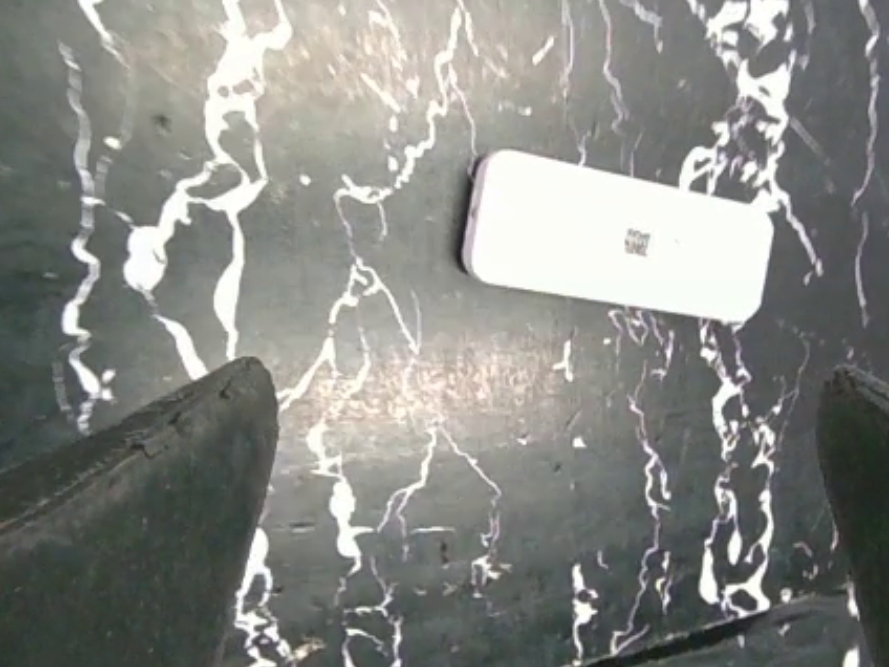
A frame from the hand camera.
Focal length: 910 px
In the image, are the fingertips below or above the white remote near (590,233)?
below
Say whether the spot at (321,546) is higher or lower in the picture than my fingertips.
lower
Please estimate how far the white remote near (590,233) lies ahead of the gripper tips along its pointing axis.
14.9 centimetres
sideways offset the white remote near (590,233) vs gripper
right 1.4 centimetres
